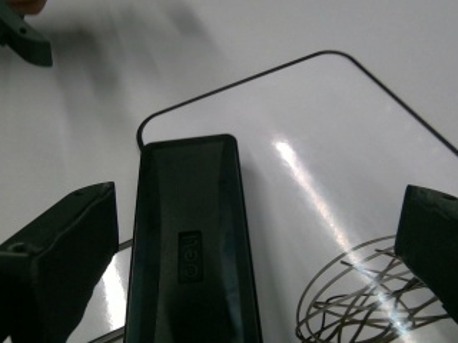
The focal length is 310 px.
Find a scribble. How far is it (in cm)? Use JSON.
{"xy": [357, 300], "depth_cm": 13.8}
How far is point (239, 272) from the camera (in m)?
0.120
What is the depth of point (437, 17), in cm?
24.7
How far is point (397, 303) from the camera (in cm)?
13.6
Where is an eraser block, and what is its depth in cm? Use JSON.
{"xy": [195, 243], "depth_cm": 12.8}
